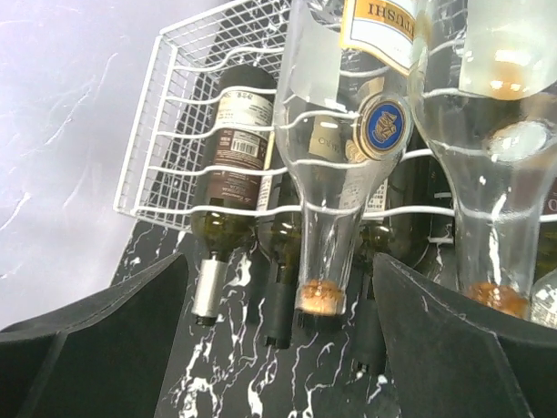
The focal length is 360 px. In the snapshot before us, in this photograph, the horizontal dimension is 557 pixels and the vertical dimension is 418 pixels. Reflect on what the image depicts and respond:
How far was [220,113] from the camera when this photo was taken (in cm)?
39.9

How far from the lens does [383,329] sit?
0.133 metres

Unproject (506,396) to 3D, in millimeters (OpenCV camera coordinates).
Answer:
(40, 33, 61)

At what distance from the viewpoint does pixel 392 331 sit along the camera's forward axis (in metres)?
0.122

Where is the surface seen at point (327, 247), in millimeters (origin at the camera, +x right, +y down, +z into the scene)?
(29, 22, 208)

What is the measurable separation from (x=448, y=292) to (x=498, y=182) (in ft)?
0.267

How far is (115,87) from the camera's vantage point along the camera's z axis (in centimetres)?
53.9

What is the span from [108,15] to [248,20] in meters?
0.202

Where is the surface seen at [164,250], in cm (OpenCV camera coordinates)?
(-16.4, 6.0, 51.4)

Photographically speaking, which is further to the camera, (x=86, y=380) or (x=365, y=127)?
(x=365, y=127)

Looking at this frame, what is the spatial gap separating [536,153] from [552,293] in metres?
0.172

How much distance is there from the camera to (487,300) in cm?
14.7

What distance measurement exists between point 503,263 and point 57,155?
0.553m

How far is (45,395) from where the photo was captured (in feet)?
0.200

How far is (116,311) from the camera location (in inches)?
3.44

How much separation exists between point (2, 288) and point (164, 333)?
1.710ft

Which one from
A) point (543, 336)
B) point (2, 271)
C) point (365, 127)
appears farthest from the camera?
point (2, 271)

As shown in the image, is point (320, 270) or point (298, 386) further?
point (298, 386)

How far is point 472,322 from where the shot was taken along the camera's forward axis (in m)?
0.077

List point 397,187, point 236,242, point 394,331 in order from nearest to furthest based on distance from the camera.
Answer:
1. point 394,331
2. point 397,187
3. point 236,242

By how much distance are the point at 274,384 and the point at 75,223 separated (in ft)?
1.295

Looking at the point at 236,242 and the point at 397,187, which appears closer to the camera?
the point at 397,187

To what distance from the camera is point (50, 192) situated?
0.513 m
